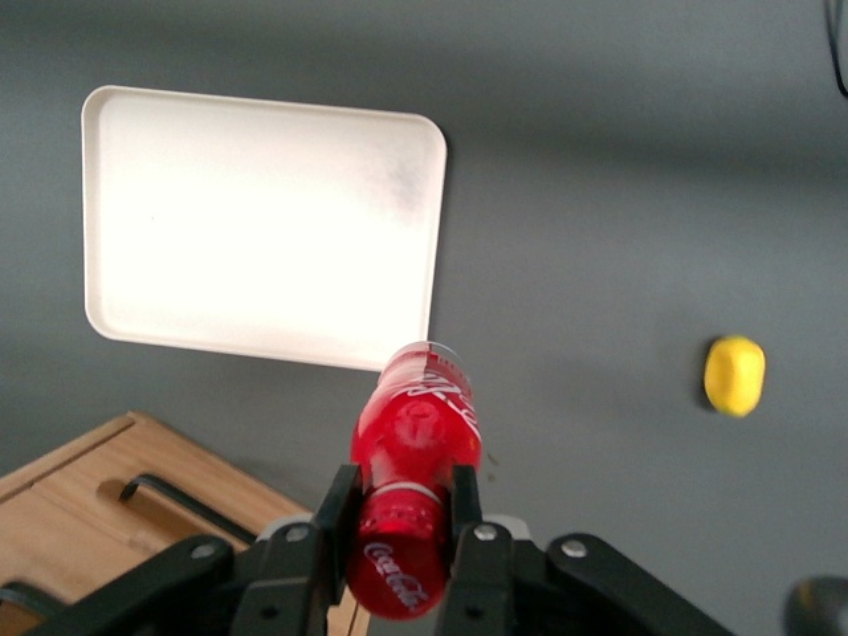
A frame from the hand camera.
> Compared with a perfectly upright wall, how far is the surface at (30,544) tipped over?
7 degrees
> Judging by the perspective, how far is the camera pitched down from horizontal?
79 degrees
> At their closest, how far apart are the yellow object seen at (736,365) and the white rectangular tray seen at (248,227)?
298 mm
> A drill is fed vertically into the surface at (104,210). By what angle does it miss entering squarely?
3 degrees
